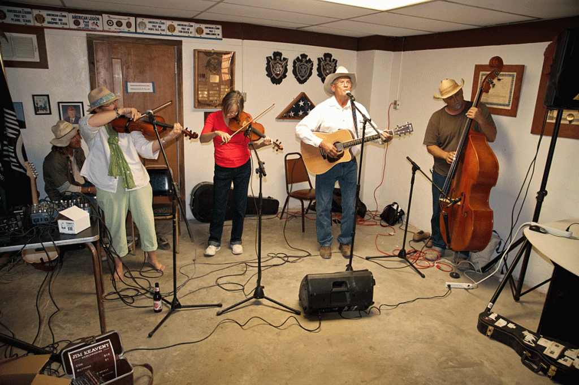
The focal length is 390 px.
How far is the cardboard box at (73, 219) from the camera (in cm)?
244.1
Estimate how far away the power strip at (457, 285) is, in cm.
350.4
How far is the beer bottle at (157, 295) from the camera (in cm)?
291.8
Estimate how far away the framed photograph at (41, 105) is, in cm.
415.2
